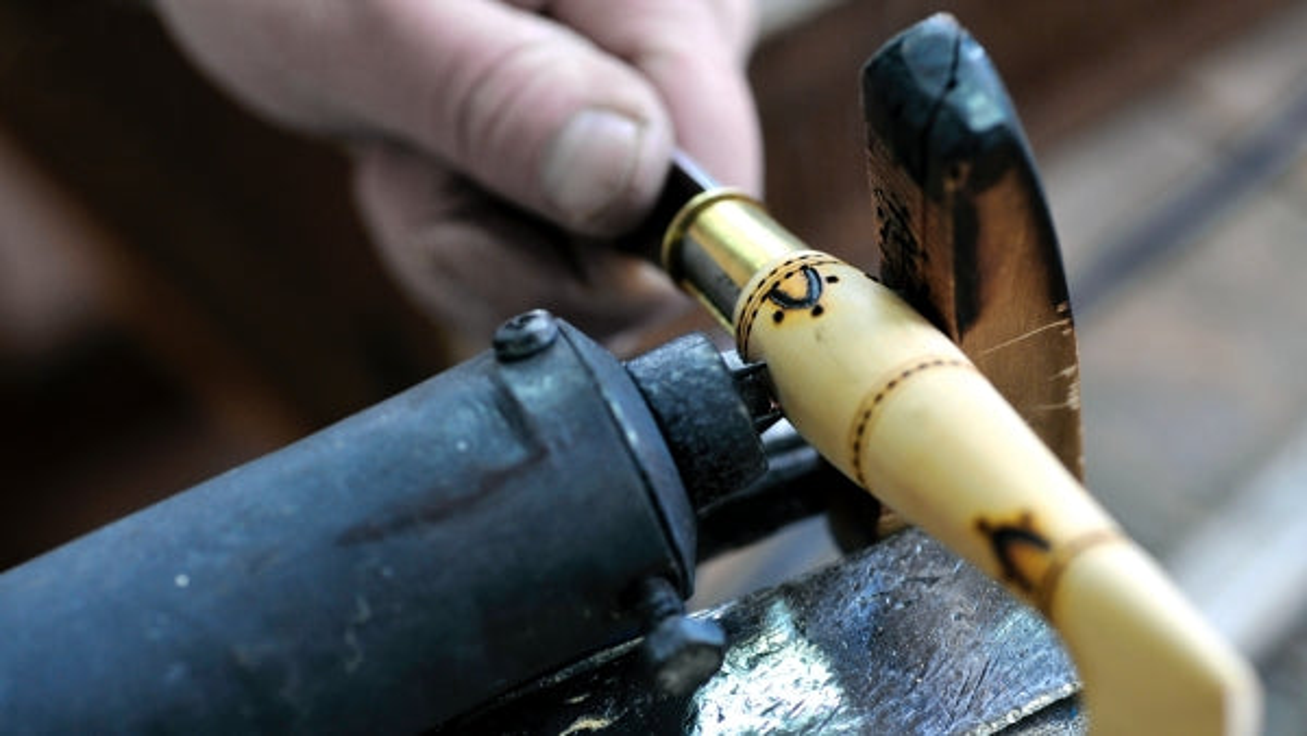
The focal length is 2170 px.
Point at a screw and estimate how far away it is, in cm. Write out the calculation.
Location: (678, 641)
Edge pixels: (650, 578), (698, 687)
Apparent span = sqrt((698 - 650)^2 + (687 - 578)^2) = 119 px
True span: about 1.4 cm
Depth = focal length * true span / apparent span = 2170 * 1.4 / 119 = 25.5 cm
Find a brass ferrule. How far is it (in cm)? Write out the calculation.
Location: (722, 247)
Edge pixels: (674, 279), (770, 216)
Apparent span = sqrt((770 - 674)^2 + (279 - 216)^2) = 115 px
True span: about 1.7 cm
Depth = focal length * true span / apparent span = 2170 * 1.7 / 115 = 32.1 cm
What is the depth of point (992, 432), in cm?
25.5
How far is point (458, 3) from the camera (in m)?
0.392
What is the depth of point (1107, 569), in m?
0.241
